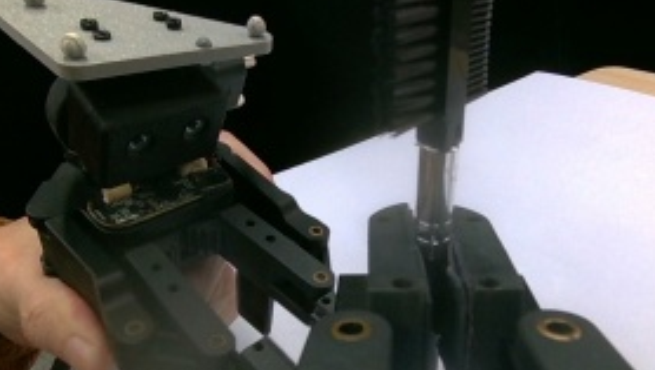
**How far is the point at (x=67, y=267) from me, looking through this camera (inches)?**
6.7 inches

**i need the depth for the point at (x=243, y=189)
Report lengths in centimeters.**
21.0 centimeters

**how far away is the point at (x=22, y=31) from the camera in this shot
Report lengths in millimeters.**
158 millimeters

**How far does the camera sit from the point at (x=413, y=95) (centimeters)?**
7.8 centimeters

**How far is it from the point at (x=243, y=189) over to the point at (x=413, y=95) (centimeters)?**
14.0 centimeters

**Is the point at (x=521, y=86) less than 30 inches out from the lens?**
Yes

